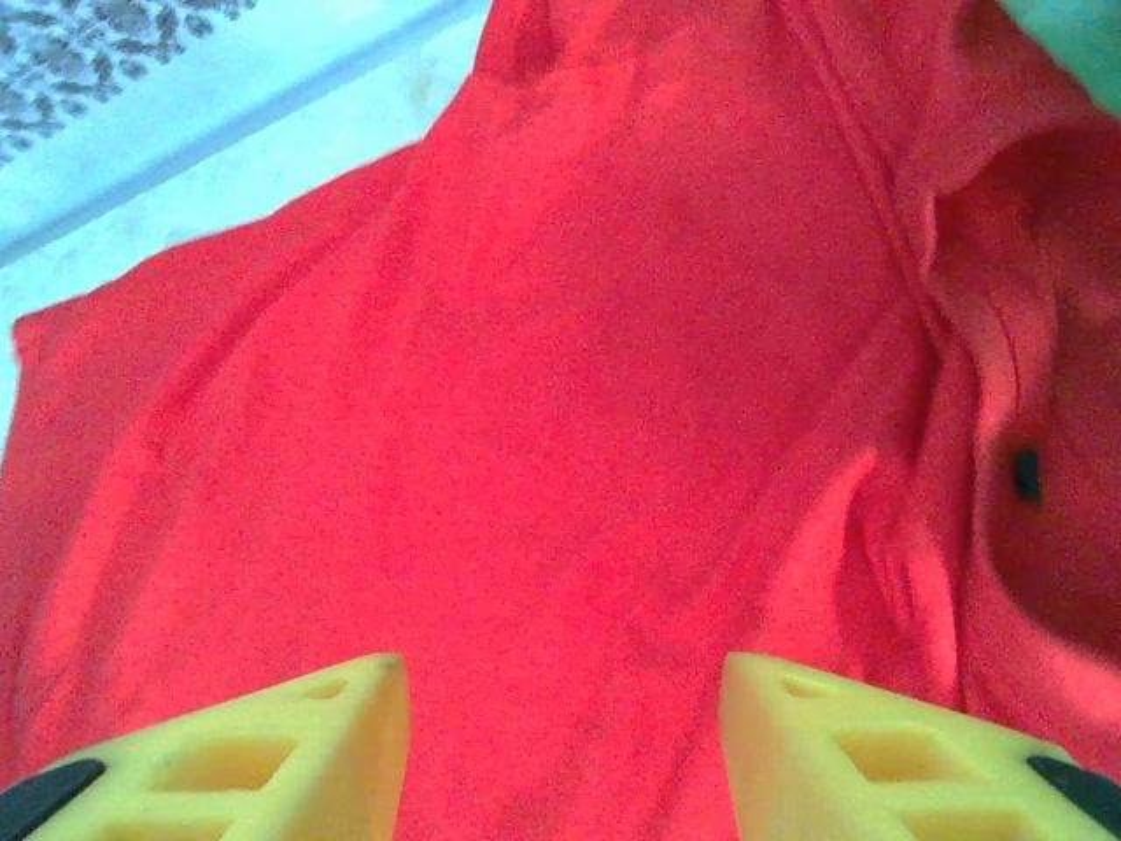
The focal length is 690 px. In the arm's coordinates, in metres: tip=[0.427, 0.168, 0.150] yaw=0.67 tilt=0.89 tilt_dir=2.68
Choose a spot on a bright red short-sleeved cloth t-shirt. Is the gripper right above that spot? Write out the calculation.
Bright red short-sleeved cloth t-shirt: at (659, 372)
Spot straight below the gripper: (769, 674)
Offset right in the image ≈ -0.028 m
Offset up in the image ≈ 0.104 m
Image right, in the arm's axes = (cos(yaw), sin(yaw)) = (cos(0.67), sin(0.67)) = (0.784, 0.621)
Image up, in the arm's axes = (-sin(yaw), cos(yaw)) = (-0.621, 0.784)
Move = offset right × image right + offset up × image up = -0.028 × (0.784, 0.621) + 0.104 × (-0.621, 0.784) = (-0.087, 0.064) m
Target = tip + move = (0.427, 0.168) + (-0.087, 0.064) = (0.340, 0.232) m
Length of the move = √((-0.087)² + 0.064²) = 0.108 m
Lined up (within 0.02 m)? 0.108 ≥ 0.02, so no
